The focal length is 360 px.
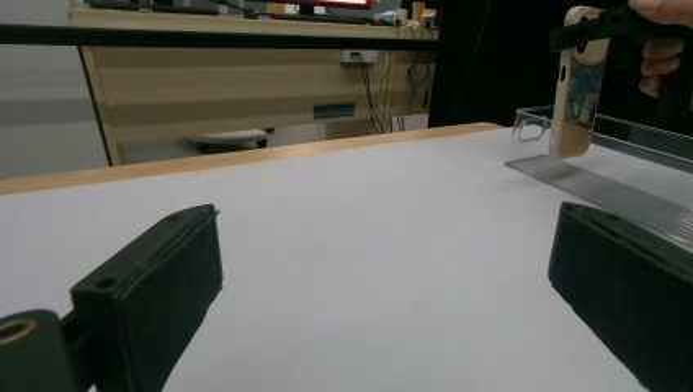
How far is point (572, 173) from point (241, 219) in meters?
0.367

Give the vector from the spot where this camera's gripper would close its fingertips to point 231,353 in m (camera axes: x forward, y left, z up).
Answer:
(0.077, 0.072, -0.078)

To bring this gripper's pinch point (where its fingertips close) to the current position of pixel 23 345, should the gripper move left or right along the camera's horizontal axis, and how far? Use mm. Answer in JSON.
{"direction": "left", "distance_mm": 55}

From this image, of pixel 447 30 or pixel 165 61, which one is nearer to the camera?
pixel 165 61

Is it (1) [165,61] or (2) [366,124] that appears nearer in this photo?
(1) [165,61]

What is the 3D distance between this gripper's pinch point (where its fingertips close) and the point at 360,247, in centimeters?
17.5

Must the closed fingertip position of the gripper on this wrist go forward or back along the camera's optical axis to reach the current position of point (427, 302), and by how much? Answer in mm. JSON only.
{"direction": "forward", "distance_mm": 120}

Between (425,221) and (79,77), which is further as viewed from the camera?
(79,77)

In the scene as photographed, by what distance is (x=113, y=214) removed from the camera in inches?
11.95

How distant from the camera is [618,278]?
74 mm

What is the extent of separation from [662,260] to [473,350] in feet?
0.512

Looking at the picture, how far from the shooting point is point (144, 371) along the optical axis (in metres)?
0.061

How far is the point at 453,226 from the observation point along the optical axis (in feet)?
1.062

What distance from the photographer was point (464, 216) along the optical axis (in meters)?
0.341

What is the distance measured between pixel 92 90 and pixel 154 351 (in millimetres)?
1404

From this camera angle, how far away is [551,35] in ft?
1.286

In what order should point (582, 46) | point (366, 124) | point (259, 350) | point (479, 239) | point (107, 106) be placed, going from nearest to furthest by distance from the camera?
1. point (259, 350)
2. point (479, 239)
3. point (582, 46)
4. point (107, 106)
5. point (366, 124)

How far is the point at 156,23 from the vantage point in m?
1.150

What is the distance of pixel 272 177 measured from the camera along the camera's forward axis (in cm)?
39.2

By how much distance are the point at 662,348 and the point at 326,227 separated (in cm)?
25.5

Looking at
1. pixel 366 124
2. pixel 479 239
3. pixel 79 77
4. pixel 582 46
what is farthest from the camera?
pixel 366 124

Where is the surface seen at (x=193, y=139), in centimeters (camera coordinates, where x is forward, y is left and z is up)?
(200.0, 87.1, 31.8)

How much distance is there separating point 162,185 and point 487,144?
1.493 ft

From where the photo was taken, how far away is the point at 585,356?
20.2cm

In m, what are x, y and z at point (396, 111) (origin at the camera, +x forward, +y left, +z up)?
(1.811, -0.248, 0.428)

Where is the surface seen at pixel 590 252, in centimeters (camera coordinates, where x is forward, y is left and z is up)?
(8.0, -5.5, -1.3)
